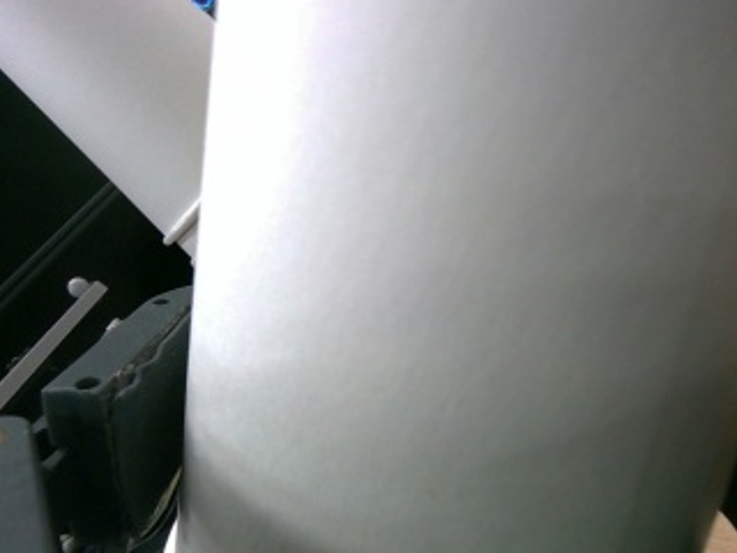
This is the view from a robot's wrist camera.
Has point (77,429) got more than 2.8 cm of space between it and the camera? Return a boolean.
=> true
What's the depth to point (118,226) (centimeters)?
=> The depth is 128.7 cm.
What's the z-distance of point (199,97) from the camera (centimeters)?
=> Approximately 18.5 cm.
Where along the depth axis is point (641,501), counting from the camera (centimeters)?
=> 5.6 cm or so.
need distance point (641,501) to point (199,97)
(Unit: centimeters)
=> That's roughly 18.4 cm.
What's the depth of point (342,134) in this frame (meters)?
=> Roughly 0.048 m.
